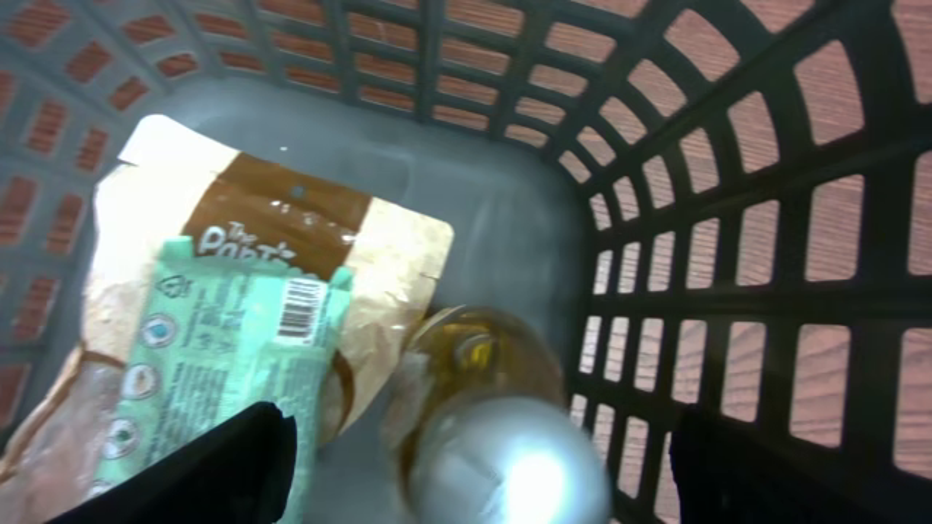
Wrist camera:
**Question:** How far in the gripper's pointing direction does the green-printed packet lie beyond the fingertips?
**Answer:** 8.1 cm

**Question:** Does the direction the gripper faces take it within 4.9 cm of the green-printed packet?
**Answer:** no

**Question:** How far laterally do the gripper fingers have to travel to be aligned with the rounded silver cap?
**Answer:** right 0.7 cm

